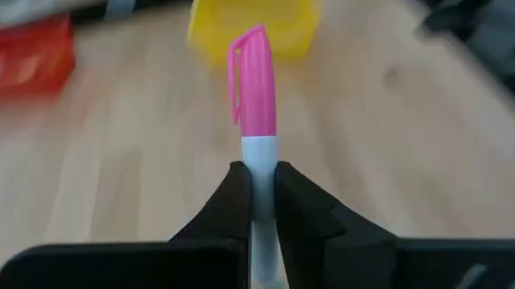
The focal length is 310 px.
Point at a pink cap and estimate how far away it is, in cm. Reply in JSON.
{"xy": [250, 49], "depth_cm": 10.5}
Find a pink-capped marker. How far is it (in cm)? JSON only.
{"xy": [254, 115], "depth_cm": 10.3}
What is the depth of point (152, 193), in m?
0.306
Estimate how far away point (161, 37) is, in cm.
47.4
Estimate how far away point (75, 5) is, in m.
0.564
